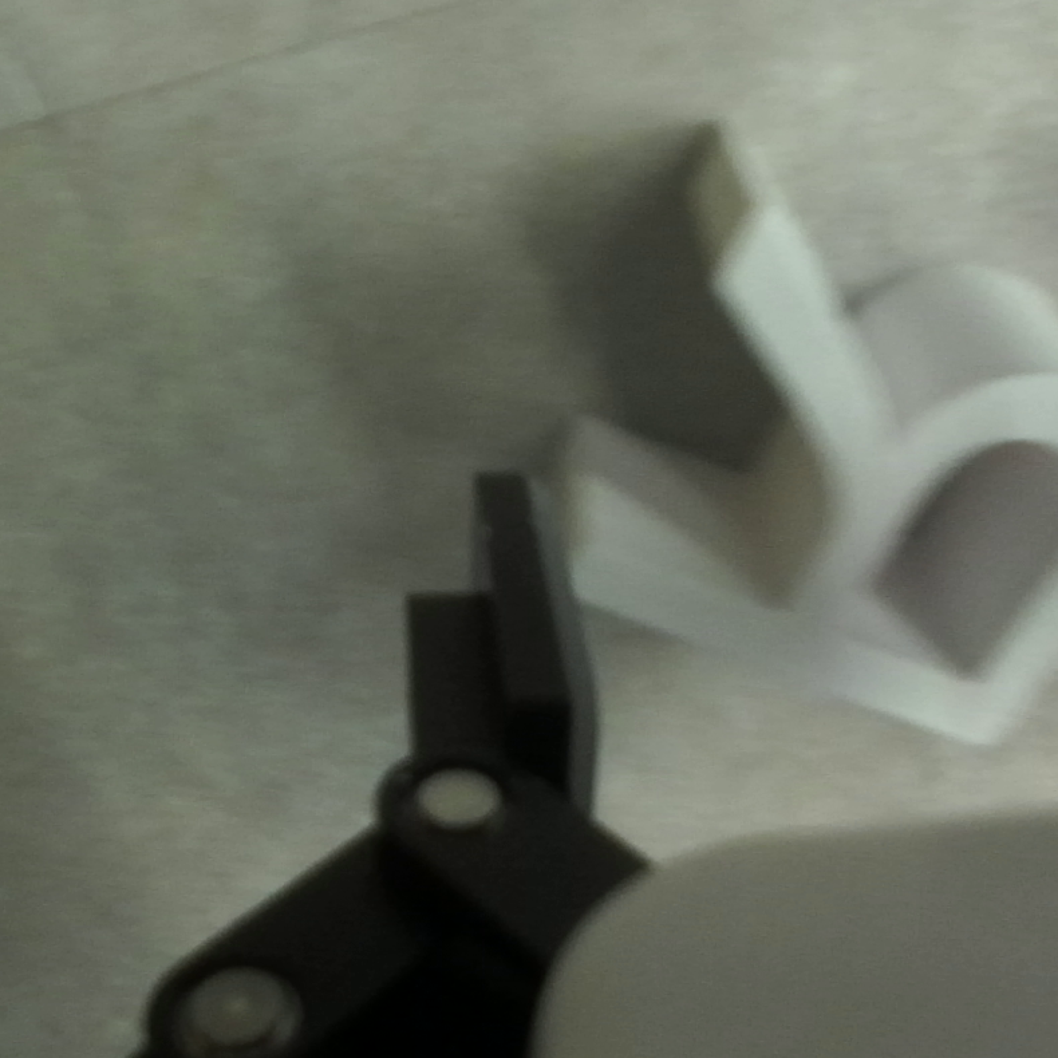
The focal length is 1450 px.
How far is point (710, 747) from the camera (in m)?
0.238
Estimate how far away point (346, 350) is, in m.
0.209
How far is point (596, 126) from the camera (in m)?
0.192
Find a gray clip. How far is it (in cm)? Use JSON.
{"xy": [998, 343], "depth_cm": 18.4}
